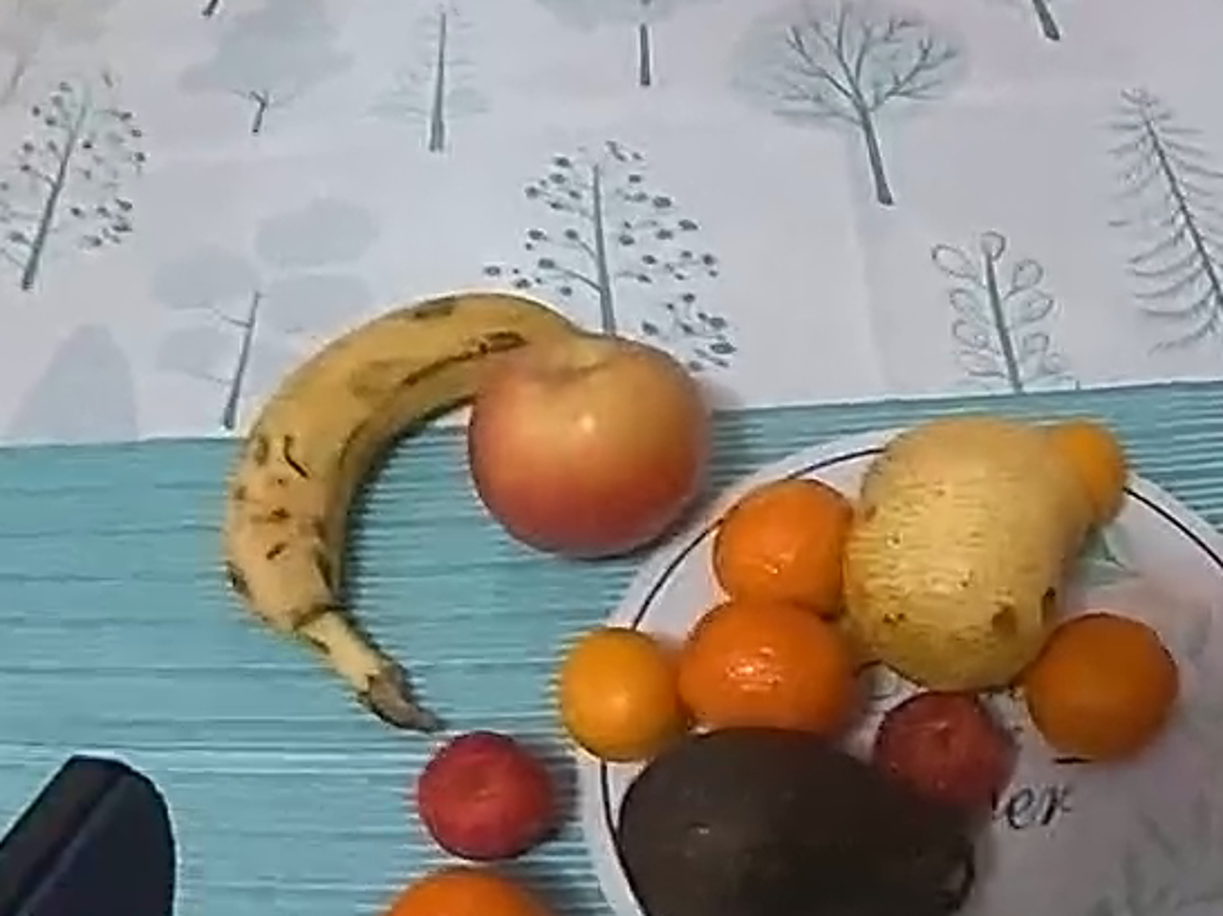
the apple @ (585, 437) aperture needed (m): 0.064
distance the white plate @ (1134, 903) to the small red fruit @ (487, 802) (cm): 16.6
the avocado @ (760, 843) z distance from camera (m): 0.291
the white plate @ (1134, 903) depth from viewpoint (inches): 12.8
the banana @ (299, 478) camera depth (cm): 38.3
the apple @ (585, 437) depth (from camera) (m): 0.359
